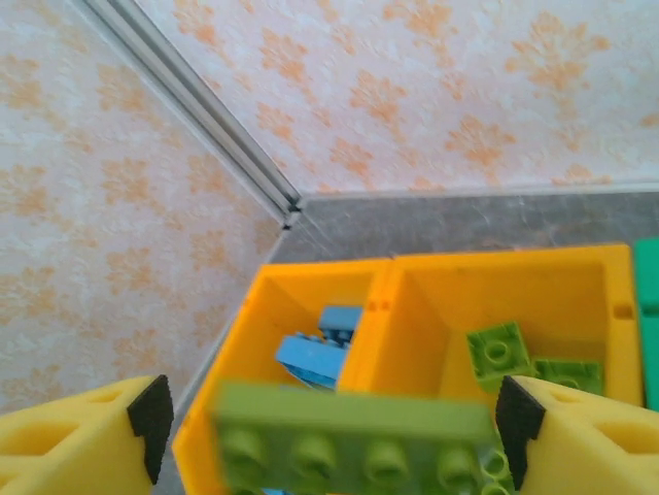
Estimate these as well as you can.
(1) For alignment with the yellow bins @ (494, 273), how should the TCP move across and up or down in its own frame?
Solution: right 84 millimetres, then down 34 millimetres
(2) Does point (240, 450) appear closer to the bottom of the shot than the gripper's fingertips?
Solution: yes
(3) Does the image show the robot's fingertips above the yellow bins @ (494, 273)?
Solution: no
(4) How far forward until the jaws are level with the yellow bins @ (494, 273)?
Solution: ~114 millimetres
